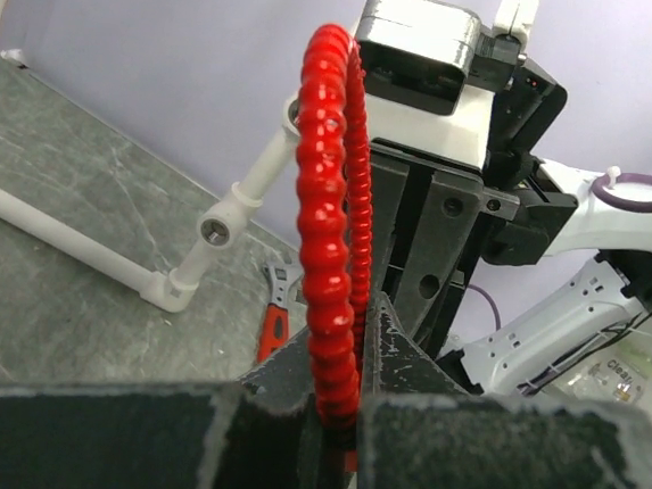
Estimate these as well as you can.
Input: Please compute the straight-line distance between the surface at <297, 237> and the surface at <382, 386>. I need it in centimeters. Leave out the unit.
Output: 77.7
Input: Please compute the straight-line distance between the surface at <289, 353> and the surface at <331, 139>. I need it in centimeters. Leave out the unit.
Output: 4.6
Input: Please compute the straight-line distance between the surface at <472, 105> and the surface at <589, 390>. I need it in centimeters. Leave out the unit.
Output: 98.7
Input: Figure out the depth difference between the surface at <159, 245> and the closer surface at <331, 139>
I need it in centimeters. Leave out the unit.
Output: 58.8
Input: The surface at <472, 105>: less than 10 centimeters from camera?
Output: no
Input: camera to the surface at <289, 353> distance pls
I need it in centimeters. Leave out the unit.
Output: 9.4
